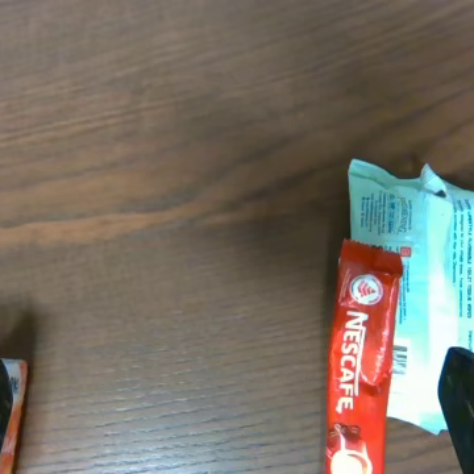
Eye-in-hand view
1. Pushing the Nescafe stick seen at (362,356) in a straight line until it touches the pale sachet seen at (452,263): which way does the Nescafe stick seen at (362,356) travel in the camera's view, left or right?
right
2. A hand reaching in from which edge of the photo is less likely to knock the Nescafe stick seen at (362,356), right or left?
left
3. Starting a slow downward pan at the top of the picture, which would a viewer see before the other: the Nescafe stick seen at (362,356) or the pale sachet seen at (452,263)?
the pale sachet
